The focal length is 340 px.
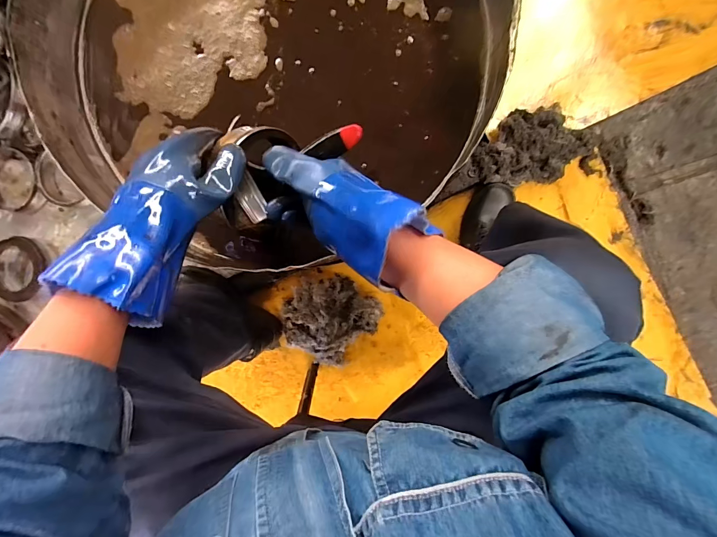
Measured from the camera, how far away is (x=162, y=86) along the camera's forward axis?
0.463 metres

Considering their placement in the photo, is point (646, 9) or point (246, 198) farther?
point (646, 9)

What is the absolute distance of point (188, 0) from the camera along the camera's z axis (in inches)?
17.89

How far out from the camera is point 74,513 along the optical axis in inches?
9.17

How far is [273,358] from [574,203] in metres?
0.716

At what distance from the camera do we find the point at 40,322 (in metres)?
0.263

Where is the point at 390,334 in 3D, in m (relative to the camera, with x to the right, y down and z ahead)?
(0.070, 0.144, 0.754)

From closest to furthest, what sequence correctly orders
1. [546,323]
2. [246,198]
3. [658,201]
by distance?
[546,323], [246,198], [658,201]

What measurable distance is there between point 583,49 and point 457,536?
85.9 cm

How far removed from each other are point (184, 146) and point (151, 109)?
0.188 meters

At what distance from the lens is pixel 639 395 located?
0.642ft

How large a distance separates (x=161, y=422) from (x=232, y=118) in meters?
0.381

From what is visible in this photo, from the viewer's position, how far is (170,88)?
1.519 ft

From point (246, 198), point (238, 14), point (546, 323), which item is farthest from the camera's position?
point (238, 14)

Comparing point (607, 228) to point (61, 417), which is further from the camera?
point (607, 228)

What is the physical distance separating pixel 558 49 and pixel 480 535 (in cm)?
84.3

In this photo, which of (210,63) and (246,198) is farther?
(210,63)

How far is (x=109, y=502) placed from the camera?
0.837 ft

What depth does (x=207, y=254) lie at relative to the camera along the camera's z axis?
485 mm

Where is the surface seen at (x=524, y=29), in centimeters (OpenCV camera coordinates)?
(34.5, -49.7, 71.6)

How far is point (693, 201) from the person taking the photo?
2.128 ft

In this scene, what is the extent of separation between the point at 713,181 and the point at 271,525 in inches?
35.54

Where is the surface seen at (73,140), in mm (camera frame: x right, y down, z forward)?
(-361, -162, 436)
